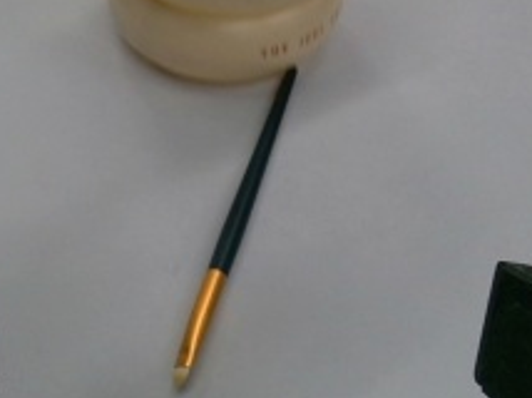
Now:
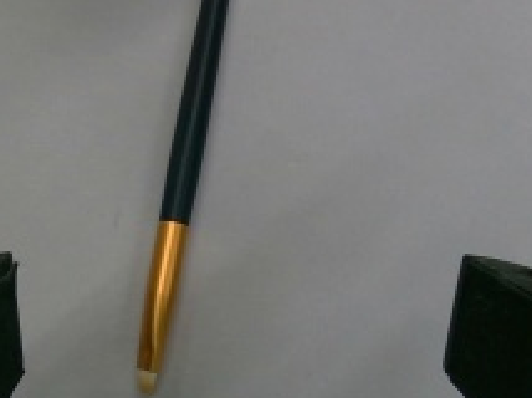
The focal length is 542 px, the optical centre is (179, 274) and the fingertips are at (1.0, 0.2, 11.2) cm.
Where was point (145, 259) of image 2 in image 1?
[190, 300]
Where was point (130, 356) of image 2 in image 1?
[170, 360]
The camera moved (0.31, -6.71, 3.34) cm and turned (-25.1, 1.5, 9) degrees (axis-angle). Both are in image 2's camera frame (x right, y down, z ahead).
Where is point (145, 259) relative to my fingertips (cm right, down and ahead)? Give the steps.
In image 1: (190, 300)
Lens distortion: small
Without the rotation = (190, 300) rotated by (25.1, -1.5, -9) degrees = (160, 51)
Parallax in y = 51 - 259 = -208 px
Pixels from centre = 51 - 274 = -223 px
Depth = (focal length · move down - pixels from centre · move ahead) / parallax = (542 · (-6.71) - (-223) · 3.34) / (-208) = (-3636.82 - (-744.82)) / (-208) = -2892 / (-208) = 13.9 cm
Right of the camera = (x - centre x) · depth / focal length = (145 - 179) · 13.9 / 542 = -0.9 cm
Down from the camera = (y - centre y) · depth / focal length = (259 - 274) · 13.9 / 542 = -0.4 cm
From the fingertips = (right, down, depth) - fingertips = (-0.9, -0.4, 13.9) - (1.0, 0.2, 11.2) = (-1.9, -0.6, 2.7) cm
If I closed now, would that point be between the fingertips? no
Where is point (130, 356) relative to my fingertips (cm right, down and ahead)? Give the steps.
In image 1: (170, 360)
Lens distortion: small
Without the rotation = (170, 360) rotated by (25.1, -1.5, -9) degrees = (150, 120)
Parallax in y = 120 - 356 = -236 px
Pixels from centre = 120 - 274 = -154 px
Depth = (focal length · move down - pixels from centre · move ahead) / parallax = (542 · (-6.71) - (-154) · 3.34) / (-236) = (-3636.82 - (-514.36)) / (-236) = -3122.46 / (-236) = 13.2 cm
Right of the camera = (x - centre x) · depth / focal length = (130 - 179) · 13.2 / 542 = -1.2 cm
Down from the camera = (y - centre y) · depth / focal length = (356 - 274) · 13.2 / 542 = 2.0 cm
From the fingertips = (right, down, depth) - fingertips = (-1.2, 2.0, 13.2) - (1.0, 0.2, 11.2) = (-2.2, 1.8, 2.0) cm
If I closed now, would that point be between the fingertips? no
